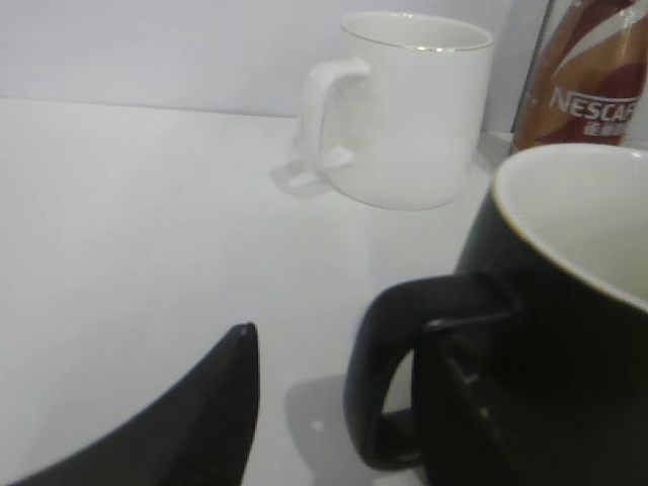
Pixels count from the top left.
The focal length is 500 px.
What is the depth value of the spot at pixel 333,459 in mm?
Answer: The camera is 150 mm from the spot at pixel 333,459.
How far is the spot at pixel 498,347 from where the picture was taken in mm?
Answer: It's about 109 mm away.
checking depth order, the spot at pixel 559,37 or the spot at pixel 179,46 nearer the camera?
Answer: I'd say the spot at pixel 559,37.
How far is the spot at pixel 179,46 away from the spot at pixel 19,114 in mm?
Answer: My estimate is 117 mm.
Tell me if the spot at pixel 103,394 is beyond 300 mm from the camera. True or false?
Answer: false
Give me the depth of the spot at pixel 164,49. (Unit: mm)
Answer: 351 mm.
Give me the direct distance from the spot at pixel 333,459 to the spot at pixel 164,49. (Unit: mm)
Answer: Around 302 mm.
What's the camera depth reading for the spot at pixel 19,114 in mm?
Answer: Roughly 341 mm from the viewpoint.
